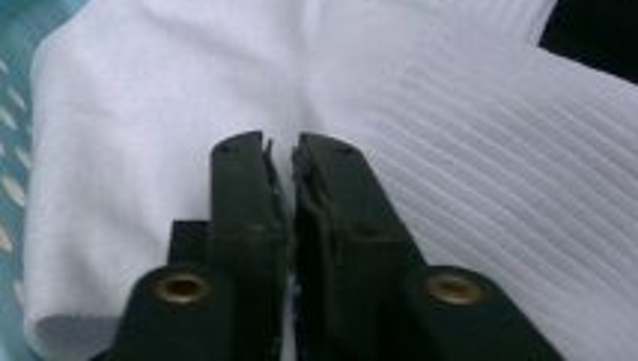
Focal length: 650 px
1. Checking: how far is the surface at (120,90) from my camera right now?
Looks like 11.4 cm.
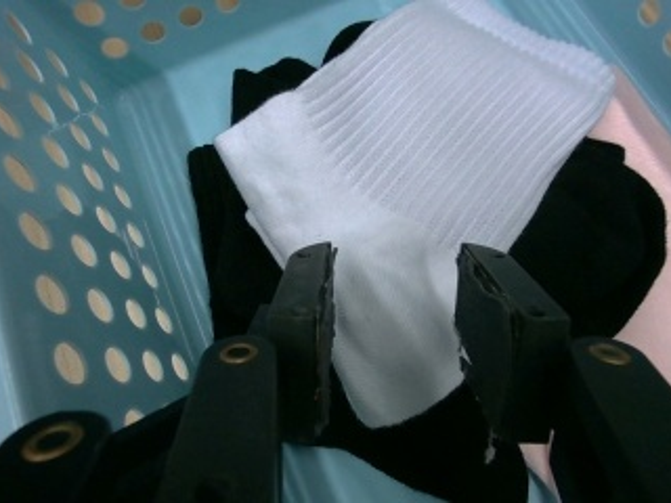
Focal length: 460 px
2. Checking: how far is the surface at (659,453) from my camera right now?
Looks like 4.7 cm.
